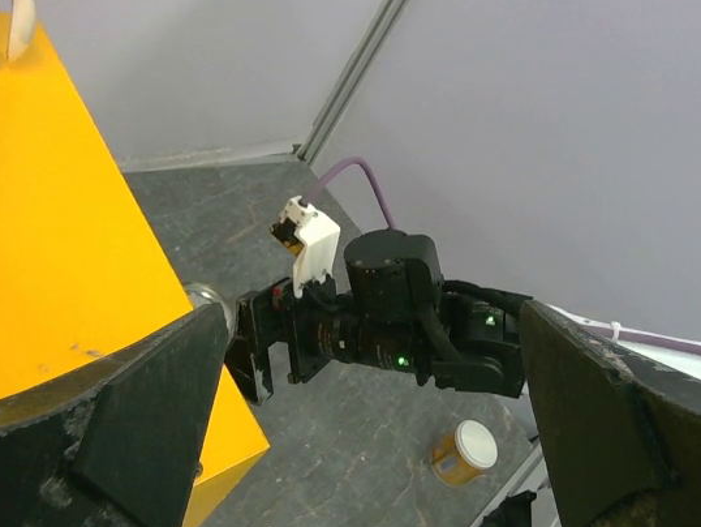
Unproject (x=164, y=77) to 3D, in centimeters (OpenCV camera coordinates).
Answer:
(-26.2, -26.3, 72.2)

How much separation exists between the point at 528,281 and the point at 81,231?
72.6 centimetres

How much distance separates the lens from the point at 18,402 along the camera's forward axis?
0.085 m

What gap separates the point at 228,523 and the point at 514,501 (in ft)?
1.048

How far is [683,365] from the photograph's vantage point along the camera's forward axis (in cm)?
36.5

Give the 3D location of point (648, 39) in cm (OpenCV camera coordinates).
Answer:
(40.3, -30.2, 65.1)

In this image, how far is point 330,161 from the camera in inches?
42.60

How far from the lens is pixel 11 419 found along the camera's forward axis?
2.96 inches

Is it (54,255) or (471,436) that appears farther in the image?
(471,436)

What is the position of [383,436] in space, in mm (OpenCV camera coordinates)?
(47, 239, 711)

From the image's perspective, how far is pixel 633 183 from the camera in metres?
0.703

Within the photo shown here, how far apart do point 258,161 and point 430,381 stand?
524mm

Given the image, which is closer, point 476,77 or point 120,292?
point 120,292

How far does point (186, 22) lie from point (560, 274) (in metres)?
0.665

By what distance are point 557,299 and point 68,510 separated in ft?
2.733

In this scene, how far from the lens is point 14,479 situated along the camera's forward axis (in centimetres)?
6.8

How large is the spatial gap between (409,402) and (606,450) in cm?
70.9

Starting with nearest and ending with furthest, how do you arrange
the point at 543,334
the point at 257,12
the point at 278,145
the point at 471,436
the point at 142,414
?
the point at 142,414
the point at 543,334
the point at 471,436
the point at 257,12
the point at 278,145

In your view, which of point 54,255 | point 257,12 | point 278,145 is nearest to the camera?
point 54,255

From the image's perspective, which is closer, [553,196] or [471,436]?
[471,436]

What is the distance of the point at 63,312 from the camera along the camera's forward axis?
0.774ft

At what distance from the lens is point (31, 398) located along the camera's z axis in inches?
3.44

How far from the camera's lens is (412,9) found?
87.4cm
